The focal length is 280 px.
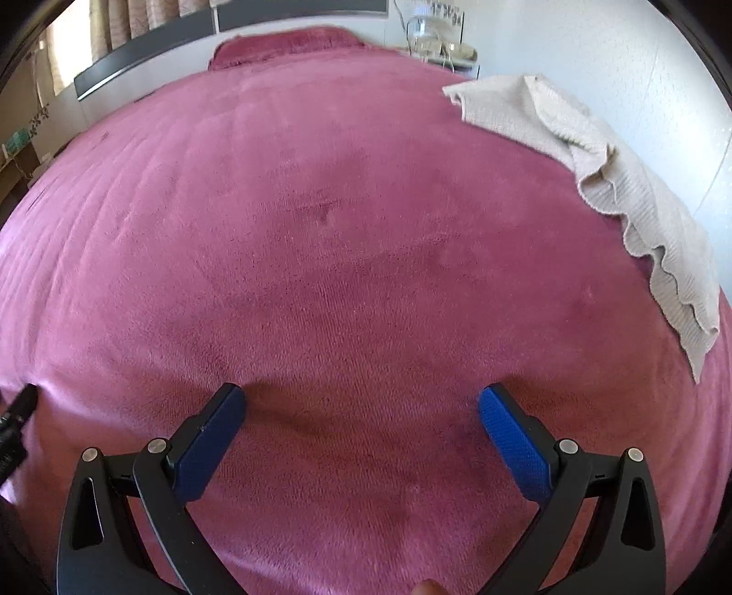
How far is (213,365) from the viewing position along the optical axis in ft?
0.35

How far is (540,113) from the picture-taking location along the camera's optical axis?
0.761ft

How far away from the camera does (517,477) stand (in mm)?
67

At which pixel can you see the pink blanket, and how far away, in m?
(320, 252), 0.141 m

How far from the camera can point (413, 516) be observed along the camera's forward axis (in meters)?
0.08

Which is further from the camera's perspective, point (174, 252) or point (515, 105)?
point (515, 105)

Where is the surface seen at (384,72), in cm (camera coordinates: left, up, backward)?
(-4.2, 48.7, -43.6)

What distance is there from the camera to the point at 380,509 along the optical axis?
3.14 inches

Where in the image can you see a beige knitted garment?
[609,179]

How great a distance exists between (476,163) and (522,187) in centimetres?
4.4

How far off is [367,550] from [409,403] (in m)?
0.06

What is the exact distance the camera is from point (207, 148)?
0.22 m

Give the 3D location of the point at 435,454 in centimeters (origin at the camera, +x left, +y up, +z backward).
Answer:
(-2.6, -5.2, -9.0)

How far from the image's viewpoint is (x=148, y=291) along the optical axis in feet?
0.41

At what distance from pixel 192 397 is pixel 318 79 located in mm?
522

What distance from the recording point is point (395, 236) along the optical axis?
14.8 cm

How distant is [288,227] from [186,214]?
0.271ft

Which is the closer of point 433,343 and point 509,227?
point 433,343

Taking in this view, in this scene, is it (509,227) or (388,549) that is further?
(509,227)
